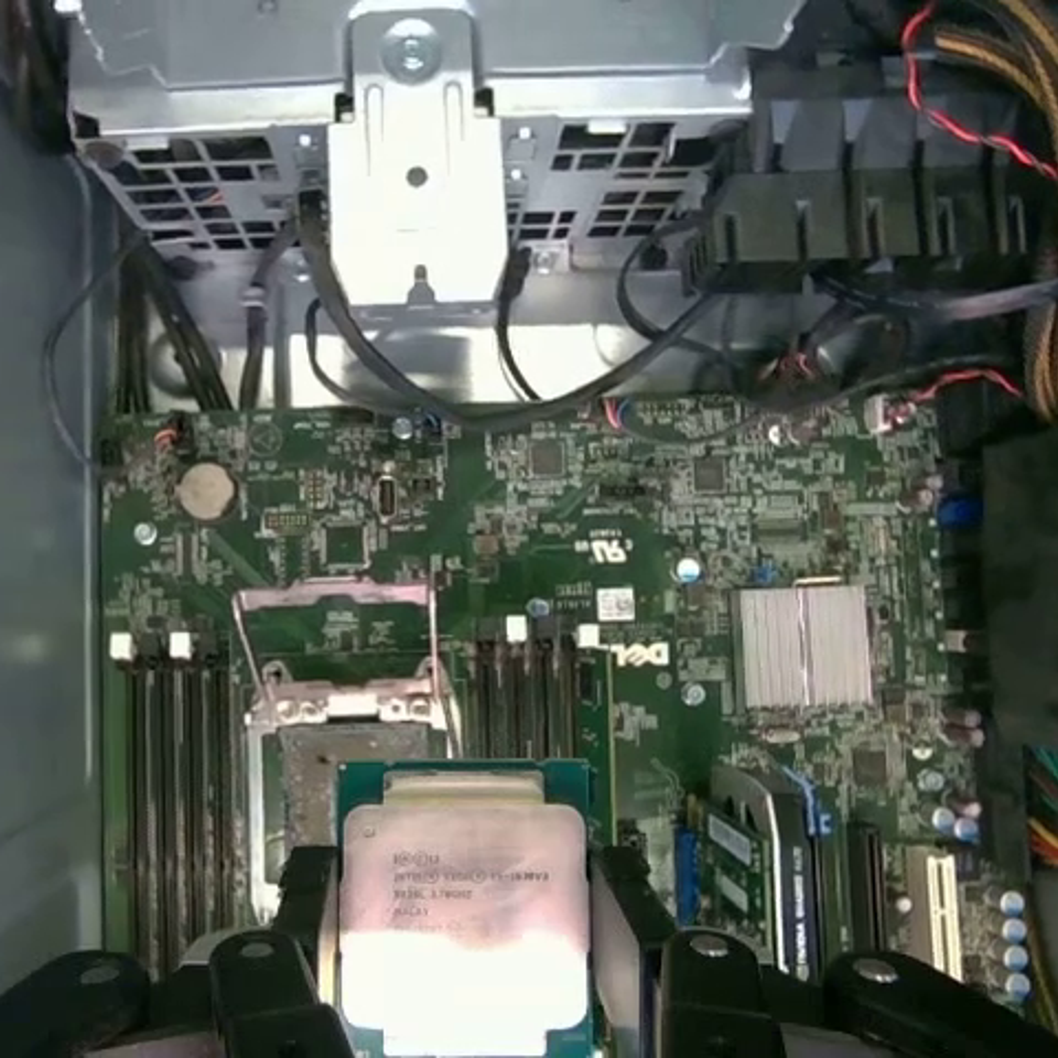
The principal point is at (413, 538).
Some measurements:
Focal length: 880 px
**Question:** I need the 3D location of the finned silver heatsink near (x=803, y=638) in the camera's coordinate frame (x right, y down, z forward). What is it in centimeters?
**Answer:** (13.5, 3.4, 30.2)

